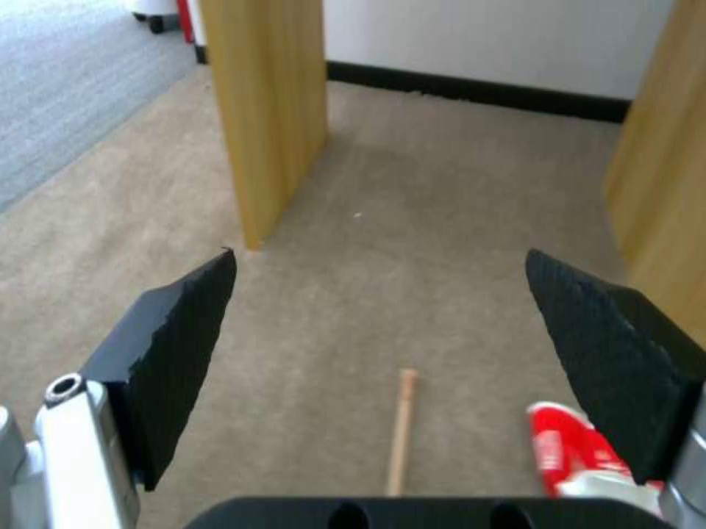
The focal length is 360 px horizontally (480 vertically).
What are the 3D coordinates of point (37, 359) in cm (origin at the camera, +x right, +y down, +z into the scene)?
(-48.6, 11.2, 54.5)

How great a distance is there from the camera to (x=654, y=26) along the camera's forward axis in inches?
32.45

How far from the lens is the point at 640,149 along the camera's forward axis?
642 mm

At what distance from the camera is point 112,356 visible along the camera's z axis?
0.078 m

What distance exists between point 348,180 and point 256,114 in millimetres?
270

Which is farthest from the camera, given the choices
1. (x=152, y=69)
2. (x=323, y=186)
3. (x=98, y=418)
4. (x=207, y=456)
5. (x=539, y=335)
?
(x=152, y=69)

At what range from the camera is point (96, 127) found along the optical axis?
0.978 meters

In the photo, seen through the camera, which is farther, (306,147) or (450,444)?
(306,147)

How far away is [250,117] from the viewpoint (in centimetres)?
57.8

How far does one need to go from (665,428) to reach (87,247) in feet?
2.800

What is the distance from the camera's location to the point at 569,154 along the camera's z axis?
86.4 cm

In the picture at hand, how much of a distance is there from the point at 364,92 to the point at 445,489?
883 millimetres

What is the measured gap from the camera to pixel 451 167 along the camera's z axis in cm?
83.9

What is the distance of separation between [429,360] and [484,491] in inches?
5.97

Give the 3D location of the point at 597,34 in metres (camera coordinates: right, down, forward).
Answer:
(0.602, -0.422, 0.863)

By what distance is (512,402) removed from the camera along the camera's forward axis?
1.627 ft

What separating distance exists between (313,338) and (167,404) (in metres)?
0.483

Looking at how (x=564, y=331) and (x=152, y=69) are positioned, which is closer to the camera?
(x=564, y=331)

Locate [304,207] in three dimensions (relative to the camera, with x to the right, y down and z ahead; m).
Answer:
(-0.103, -0.089, 0.757)

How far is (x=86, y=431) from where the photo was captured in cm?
6.6

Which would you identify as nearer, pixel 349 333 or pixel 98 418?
pixel 98 418

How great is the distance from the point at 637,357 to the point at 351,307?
0.528m

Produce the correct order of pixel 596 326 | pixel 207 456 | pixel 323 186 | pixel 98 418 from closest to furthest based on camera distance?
1. pixel 98 418
2. pixel 596 326
3. pixel 207 456
4. pixel 323 186
